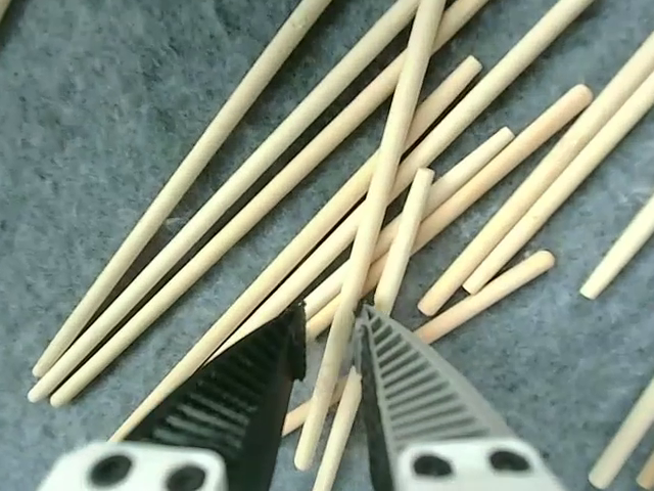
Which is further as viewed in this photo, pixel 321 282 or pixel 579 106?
pixel 321 282

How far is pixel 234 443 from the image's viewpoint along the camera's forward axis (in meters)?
0.08

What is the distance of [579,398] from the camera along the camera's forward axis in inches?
5.31

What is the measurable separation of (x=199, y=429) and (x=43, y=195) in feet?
0.33

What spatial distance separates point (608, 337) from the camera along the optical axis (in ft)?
0.42

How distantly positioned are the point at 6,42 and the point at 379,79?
0.11m

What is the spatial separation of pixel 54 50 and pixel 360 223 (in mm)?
101

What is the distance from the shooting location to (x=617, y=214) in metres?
0.12

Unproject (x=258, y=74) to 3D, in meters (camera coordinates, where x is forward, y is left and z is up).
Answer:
(0.122, 0.018, 0.045)

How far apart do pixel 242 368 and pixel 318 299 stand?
4.0 centimetres

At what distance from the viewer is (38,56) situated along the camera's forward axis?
0.439 ft

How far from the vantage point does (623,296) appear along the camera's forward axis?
12.6 centimetres

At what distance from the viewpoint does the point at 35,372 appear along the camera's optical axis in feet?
0.53

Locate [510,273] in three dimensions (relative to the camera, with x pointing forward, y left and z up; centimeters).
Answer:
(12.7, -5.0, -0.8)

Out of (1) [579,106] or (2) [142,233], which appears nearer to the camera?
(1) [579,106]

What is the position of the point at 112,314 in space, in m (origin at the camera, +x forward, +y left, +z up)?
(0.145, 0.067, -0.022)

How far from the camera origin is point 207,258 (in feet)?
0.45

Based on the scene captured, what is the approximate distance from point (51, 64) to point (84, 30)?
15mm

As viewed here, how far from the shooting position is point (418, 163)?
12.3 cm

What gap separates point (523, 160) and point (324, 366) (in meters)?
0.08

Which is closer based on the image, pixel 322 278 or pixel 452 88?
pixel 452 88
